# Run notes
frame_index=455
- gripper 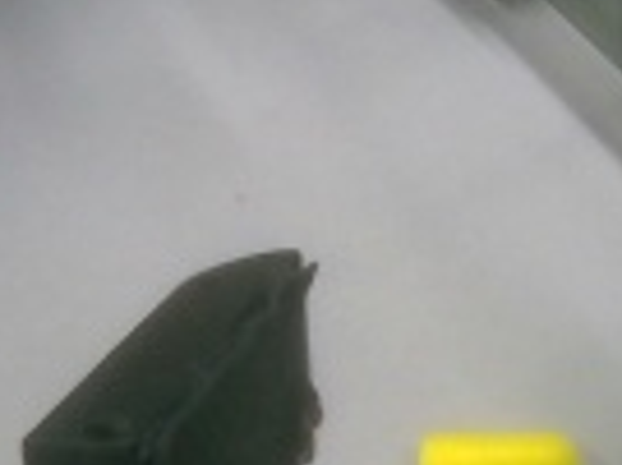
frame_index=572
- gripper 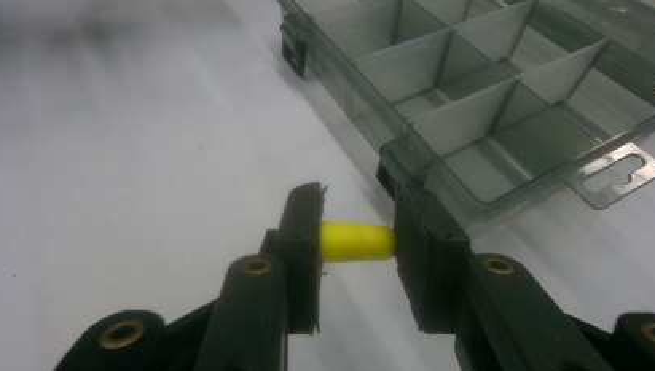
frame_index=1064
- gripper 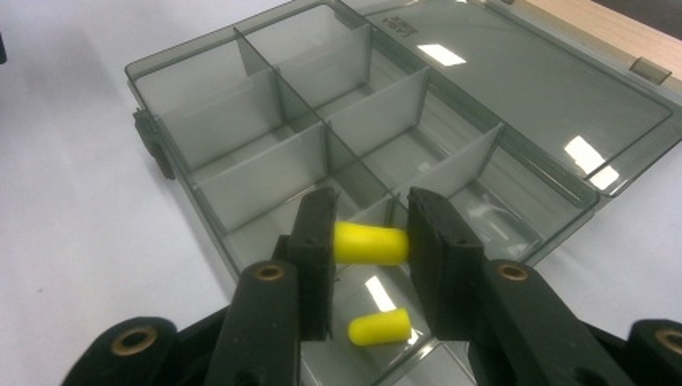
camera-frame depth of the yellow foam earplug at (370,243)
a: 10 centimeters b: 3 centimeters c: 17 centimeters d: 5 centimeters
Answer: a: 10 centimeters
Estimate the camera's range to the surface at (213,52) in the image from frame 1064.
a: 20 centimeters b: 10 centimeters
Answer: a: 20 centimeters
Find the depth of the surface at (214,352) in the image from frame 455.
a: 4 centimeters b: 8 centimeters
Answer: b: 8 centimeters
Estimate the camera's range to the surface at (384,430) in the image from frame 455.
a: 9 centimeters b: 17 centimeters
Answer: b: 17 centimeters
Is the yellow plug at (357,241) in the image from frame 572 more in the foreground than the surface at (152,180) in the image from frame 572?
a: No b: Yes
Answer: b: Yes
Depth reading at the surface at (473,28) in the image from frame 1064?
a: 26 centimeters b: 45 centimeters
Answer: a: 26 centimeters
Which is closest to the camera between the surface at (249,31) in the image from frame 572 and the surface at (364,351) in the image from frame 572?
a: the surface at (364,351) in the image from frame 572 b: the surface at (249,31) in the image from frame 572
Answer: a: the surface at (364,351) in the image from frame 572
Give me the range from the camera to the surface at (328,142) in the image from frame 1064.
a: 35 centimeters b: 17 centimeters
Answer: b: 17 centimeters
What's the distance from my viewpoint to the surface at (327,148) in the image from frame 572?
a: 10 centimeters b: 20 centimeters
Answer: b: 20 centimeters
